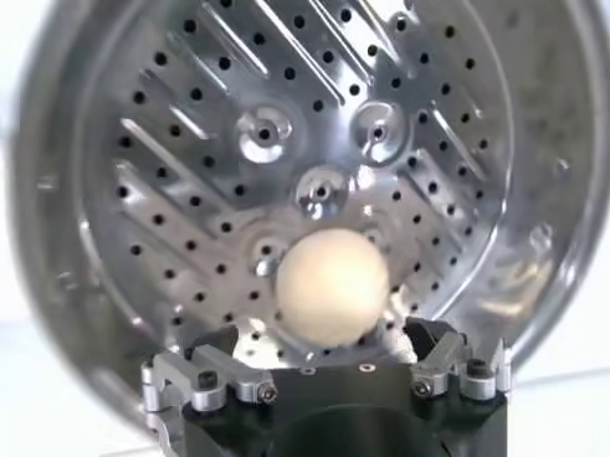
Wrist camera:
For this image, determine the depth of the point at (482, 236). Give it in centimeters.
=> 29.5 centimeters
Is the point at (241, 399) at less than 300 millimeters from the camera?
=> Yes
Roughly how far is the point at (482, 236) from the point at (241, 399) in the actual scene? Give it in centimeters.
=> 22.0 centimeters
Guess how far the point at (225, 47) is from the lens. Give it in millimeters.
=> 210 millimeters
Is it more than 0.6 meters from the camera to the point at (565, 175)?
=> No
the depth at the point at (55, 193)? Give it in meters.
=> 0.176 meters
